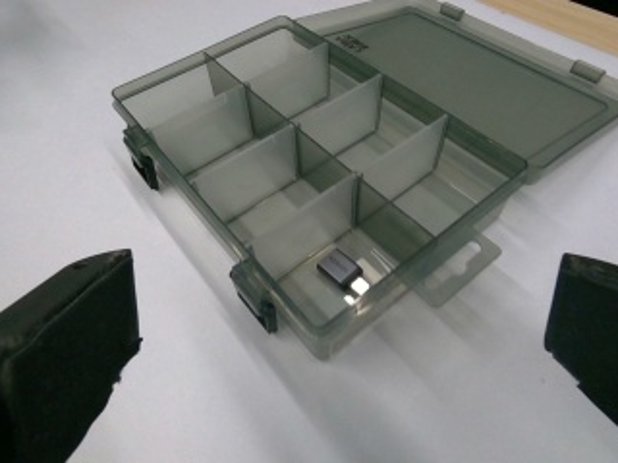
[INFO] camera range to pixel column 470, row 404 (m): 0.174
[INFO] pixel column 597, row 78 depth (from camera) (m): 0.283
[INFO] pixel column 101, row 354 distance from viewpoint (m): 0.073
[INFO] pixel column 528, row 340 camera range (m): 0.189
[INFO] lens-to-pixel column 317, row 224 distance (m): 0.201
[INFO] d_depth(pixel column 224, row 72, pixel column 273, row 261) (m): 0.058
